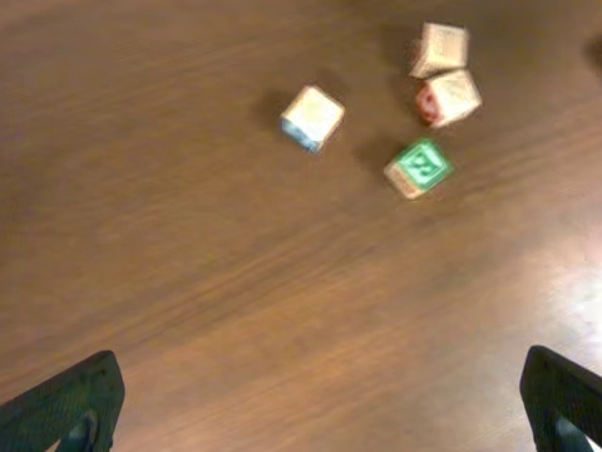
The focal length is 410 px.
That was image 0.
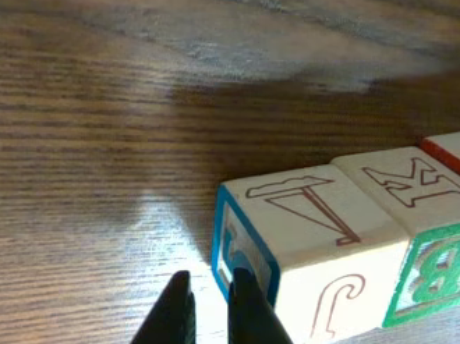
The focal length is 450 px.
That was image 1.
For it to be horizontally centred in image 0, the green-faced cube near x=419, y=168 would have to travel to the left.
